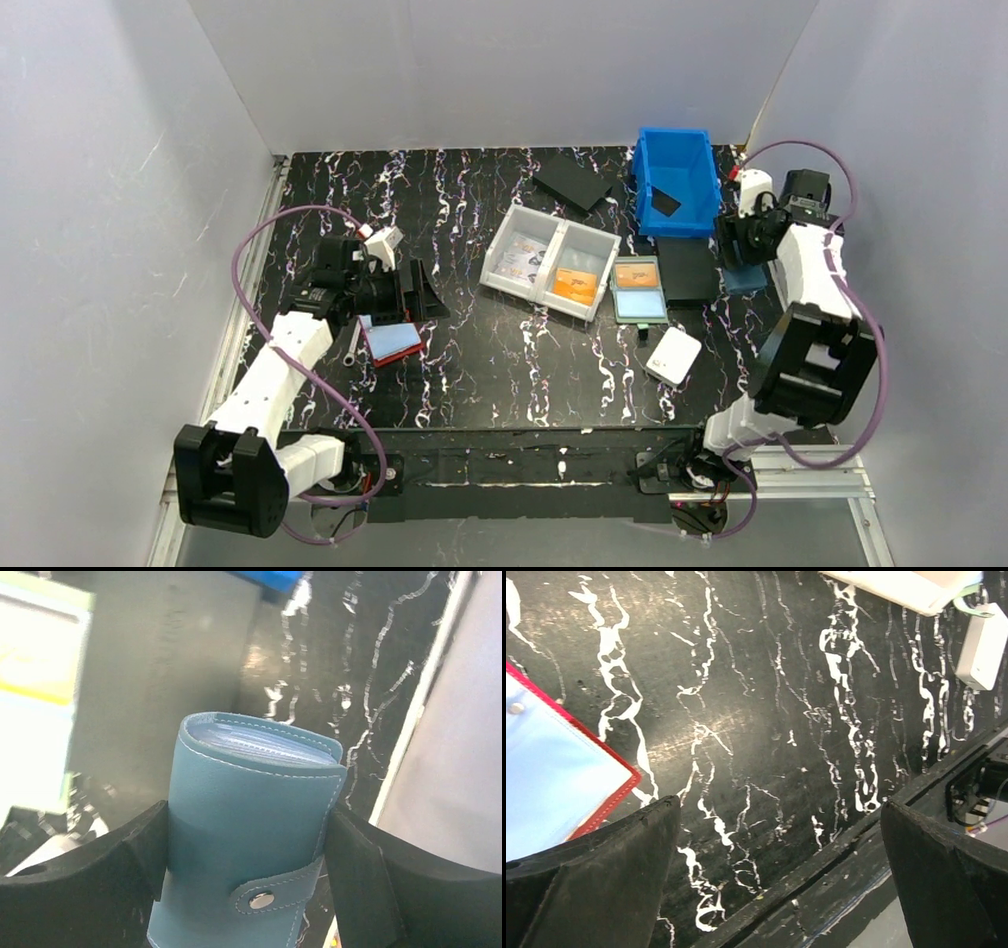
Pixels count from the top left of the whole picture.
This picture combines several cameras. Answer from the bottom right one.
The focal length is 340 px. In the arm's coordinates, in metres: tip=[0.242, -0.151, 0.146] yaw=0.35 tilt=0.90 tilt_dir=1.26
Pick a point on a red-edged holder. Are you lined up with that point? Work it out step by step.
Red-edged holder: pixel (529, 775)
Where the gripper would land if it went straight down: (672, 757)
Error right in the image ~ -0.087 m
Error up in the image ~ 0.001 m
Image right, in the arm's axes = (cos(yaw), sin(yaw)) = (cos(0.35), sin(0.35)) = (0.939, 0.343)
Image up, in the arm's axes = (-sin(yaw), cos(yaw)) = (-0.343, 0.939)
Move = error right * image right + error up * image up = -0.087 * (0.939, 0.343) + 0.001 * (-0.343, 0.939) = (-0.082, -0.029) m
Target = tip + move = (0.242, -0.151) + (-0.082, -0.029) = (0.160, -0.180) m
Length of the move = sqrt((-0.082)**2 + (-0.029)**2) = 0.087 m
Lined up (within 0.02 m)? 0.087 >= 0.02, so no
